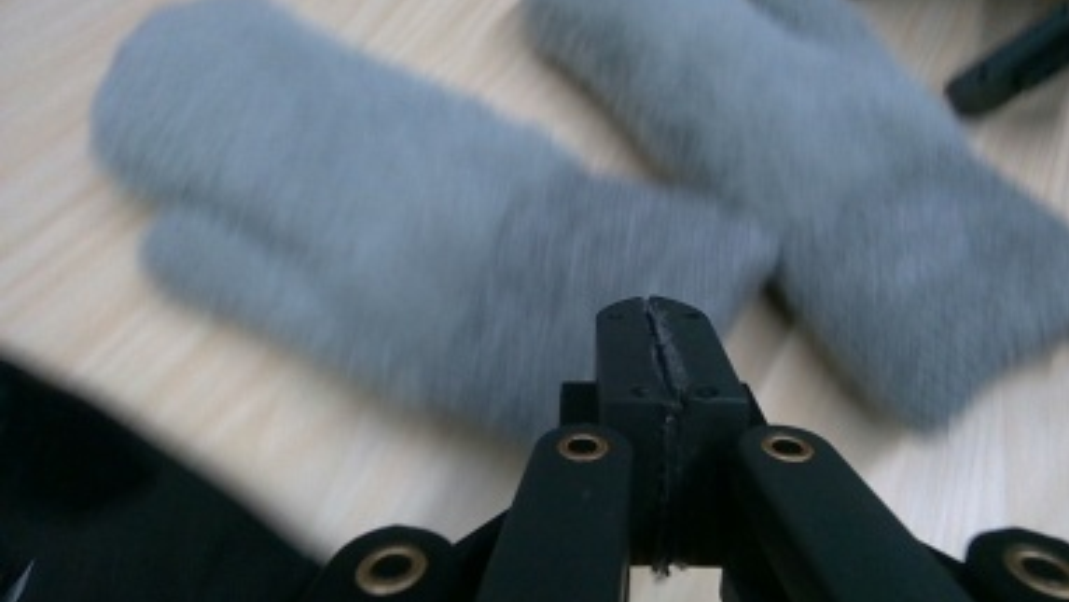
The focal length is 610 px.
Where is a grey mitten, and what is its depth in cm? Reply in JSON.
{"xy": [384, 225], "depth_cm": 15.8}
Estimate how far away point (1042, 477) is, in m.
0.160
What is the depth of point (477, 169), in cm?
16.5
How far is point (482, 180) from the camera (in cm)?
16.3
